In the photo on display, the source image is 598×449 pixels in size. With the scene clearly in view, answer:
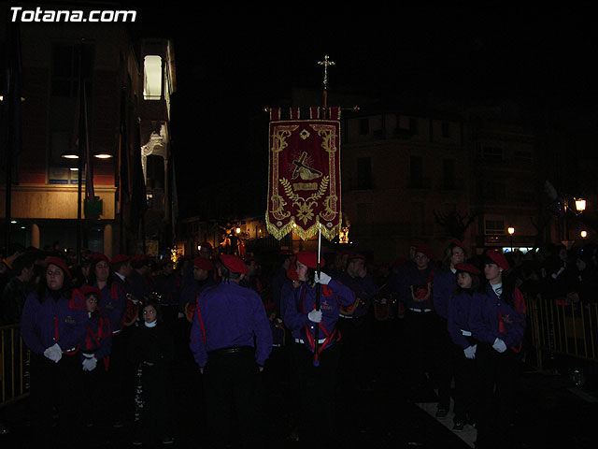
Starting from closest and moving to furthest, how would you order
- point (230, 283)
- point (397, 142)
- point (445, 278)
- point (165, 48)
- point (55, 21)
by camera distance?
point (230, 283), point (445, 278), point (55, 21), point (165, 48), point (397, 142)

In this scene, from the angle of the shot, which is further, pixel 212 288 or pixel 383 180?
pixel 383 180

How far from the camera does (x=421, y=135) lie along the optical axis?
1903 inches

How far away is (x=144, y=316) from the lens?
6.98 m

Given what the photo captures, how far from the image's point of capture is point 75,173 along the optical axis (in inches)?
1000

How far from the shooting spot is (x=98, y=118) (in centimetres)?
2553

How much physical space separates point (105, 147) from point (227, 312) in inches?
831

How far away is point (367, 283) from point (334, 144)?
7.62 feet

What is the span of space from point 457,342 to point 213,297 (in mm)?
2771

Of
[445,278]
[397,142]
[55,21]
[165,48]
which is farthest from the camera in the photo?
[397,142]

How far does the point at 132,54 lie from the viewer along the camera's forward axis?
3030cm

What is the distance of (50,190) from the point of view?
2500cm

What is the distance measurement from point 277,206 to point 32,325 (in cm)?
555

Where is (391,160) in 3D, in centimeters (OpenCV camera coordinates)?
(656, -456, 4722)

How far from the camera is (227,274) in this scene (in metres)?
5.73

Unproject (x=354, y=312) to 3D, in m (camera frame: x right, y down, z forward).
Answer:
(0.81, 1.29, 9.68)

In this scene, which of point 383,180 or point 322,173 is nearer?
point 322,173

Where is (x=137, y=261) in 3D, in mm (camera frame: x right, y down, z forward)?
(-3095, 709, 12727)

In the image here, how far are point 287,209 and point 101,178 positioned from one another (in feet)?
52.8

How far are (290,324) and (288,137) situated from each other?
4949 mm

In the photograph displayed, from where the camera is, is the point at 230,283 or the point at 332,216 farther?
the point at 332,216

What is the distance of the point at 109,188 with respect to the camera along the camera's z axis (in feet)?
82.9

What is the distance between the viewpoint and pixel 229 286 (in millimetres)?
5672
